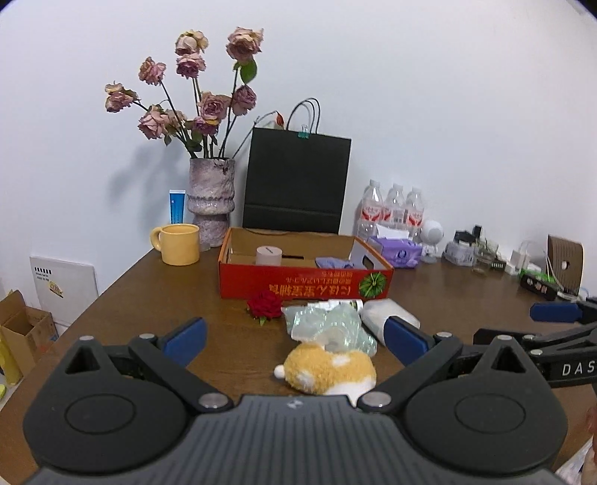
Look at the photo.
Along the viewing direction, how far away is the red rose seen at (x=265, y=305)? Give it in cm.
43.7 centimetres
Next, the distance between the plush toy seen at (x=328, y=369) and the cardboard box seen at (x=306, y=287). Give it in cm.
23.5 centimetres
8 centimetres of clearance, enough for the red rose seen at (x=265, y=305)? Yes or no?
yes
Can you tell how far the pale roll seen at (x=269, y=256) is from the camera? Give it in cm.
58.1 centimetres
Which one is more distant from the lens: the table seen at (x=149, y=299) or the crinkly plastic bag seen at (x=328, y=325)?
the table
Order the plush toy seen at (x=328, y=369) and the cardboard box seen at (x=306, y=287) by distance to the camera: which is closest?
the plush toy
